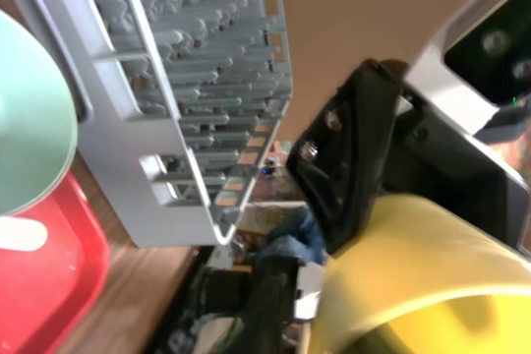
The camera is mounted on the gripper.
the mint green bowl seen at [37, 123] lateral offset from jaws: Left by 18.9 cm
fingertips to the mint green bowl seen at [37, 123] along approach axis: 14.1 cm
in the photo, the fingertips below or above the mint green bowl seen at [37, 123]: Below
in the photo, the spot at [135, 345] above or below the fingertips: Below
